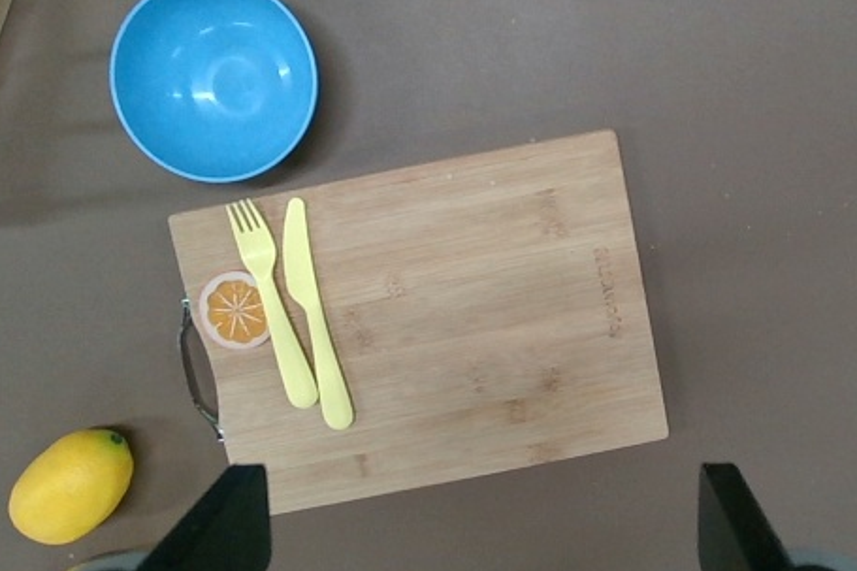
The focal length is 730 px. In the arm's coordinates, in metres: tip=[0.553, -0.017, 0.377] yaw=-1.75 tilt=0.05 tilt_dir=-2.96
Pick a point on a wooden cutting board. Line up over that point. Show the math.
Wooden cutting board: pixel (481, 279)
Going straight down, the gripper lands at: (508, 221)
Error right in the picture ≈ -0.021 m
Error up in the picture ≈ -0.042 m
Picture right, in the arm's axes = (cos(yaw), sin(yaw)) = (cos(-1.75), sin(-1.75)) = (-0.178, -0.984)
Picture up, in the arm's axes = (-sin(yaw), cos(yaw)) = (0.984, -0.178)
Move = error right · picture right + error up · picture up = -0.021 · (-0.178, -0.984) + (-0.042) · (0.984, -0.178) = (-0.038, 0.028) m
Target = tip + move = (0.553, -0.017) + (-0.038, 0.028) = (0.515, 0.011) m
Length of the move = √((-0.038)² + 0.028²) = 0.047 m
Lined up to begin with (within 0.02 m)? 0.047 ≥ 0.02, so no
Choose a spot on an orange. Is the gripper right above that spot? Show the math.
Orange: pixel (230, 309)
Going straight down, the gripper lands at: (508, 221)
Error right in the picture ≈ -0.204 m
Error up in the picture ≈ -0.060 m
Picture right, in the arm's axes = (cos(yaw), sin(yaw)) = (cos(-1.75), sin(-1.75)) = (-0.178, -0.984)
Picture up, in the arm's axes = (-sin(yaw), cos(yaw)) = (0.984, -0.178)
Move = error right · picture right + error up · picture up = -0.204 · (-0.178, -0.984) + (-0.060) · (0.984, -0.178) = (-0.023, 0.211) m
Target = tip + move = (0.553, -0.017) + (-0.023, 0.211) = (0.530, 0.194) m
Length of the move = √((-0.023)² + 0.211²) = 0.212 m
Lined up (within 0.02 m)? 0.212 ≥ 0.02, so no
